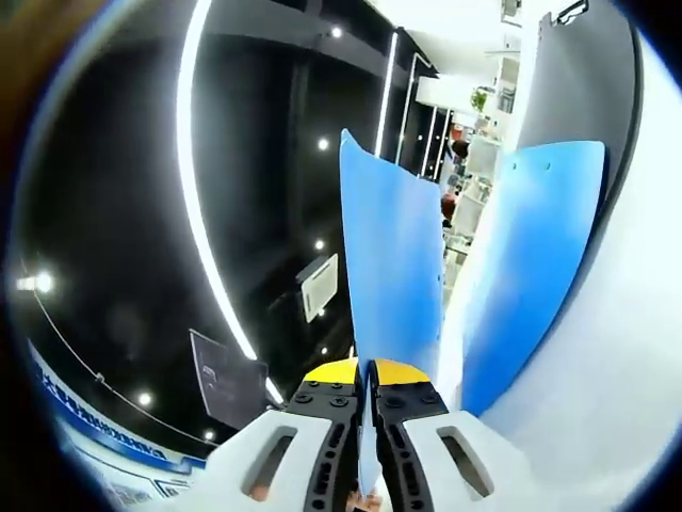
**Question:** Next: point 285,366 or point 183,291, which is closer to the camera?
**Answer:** Point 183,291

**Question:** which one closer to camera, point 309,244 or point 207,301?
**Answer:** Point 207,301

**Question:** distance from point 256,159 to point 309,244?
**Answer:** 1.65 meters

